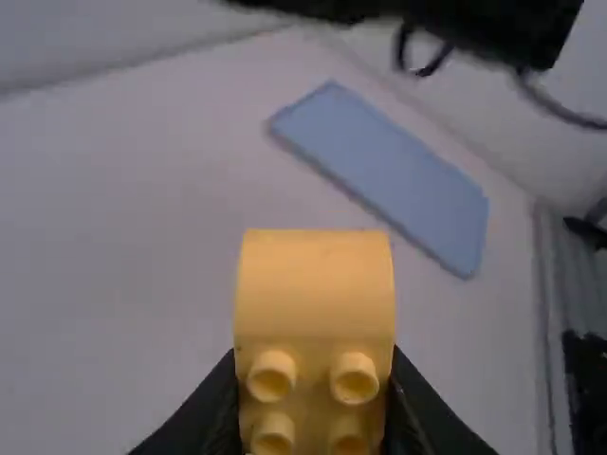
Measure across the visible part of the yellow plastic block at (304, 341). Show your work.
True size: about 3.2 cm
Endpoints: (233, 341), (394, 341)
Apparent size = 394 - 233 = 161 px
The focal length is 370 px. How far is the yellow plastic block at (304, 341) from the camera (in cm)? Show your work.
Depth = focal length * true size / apparent size = 370 * 3.2 / 161 = 7.4 cm
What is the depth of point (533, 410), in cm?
44.2
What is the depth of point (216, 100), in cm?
53.6
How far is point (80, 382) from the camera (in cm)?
25.4
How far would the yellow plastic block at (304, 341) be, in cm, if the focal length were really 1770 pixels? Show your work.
Depth = focal length * true size / apparent size = 1770 * 3.2 / 161 = 35.2 cm
